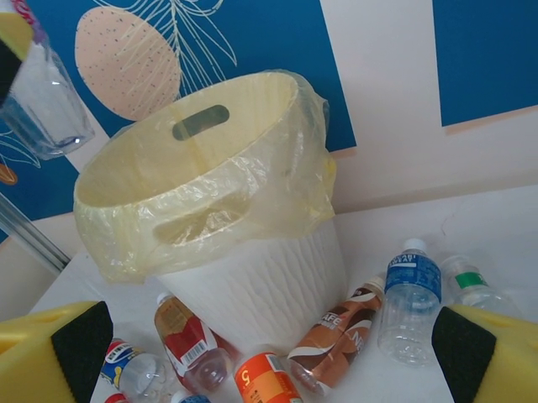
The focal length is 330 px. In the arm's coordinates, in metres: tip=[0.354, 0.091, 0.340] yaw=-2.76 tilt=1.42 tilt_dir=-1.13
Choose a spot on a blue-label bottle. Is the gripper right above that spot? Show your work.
Blue-label bottle: at (412, 294)
Going straight down, the gripper lands: below the picture
Offset right in the picture ≈ 0.073 m
Offset up in the picture ≈ 0.192 m
Picture right, in the arm's axes = (cos(yaw), sin(yaw)) = (cos(-2.76), sin(-2.76)) = (-0.928, -0.372)
Picture up, in the arm's axes = (-sin(yaw), cos(yaw)) = (0.372, -0.928)
Move = offset right · picture right + offset up · picture up = 0.073 · (-0.928, -0.372) + 0.192 · (0.372, -0.928) = (0.004, -0.205) m
New position = tip + move = (0.354, 0.091) + (0.004, -0.205) = (0.358, -0.114) m
Distance to move = √(0.004² + (-0.205)²) = 0.205 m
Lined up (within 0.02 m)? 0.205 ≥ 0.02, so no
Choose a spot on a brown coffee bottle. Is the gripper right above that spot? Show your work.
Brown coffee bottle: at (336, 336)
Going straight down, the gripper lands: below the picture
Offset right in the picture ≈ -0.022 m
Offset up in the picture ≈ 0.157 m
Picture right, in the arm's axes = (cos(yaw), sin(yaw)) = (cos(-2.76), sin(-2.76)) = (-0.928, -0.372)
Picture up, in the arm's axes = (-sin(yaw), cos(yaw)) = (0.372, -0.928)
Move = offset right · picture right + offset up · picture up = -0.022 · (-0.928, -0.372) + 0.157 · (0.372, -0.928) = (0.079, -0.138) m
New position = tip + move = (0.354, 0.091) + (0.079, -0.138) = (0.433, -0.047) m
Distance to move = √(0.079² + (-0.138)²) = 0.159 m
Lined up (within 0.02 m)? 0.159 ≥ 0.02, so no
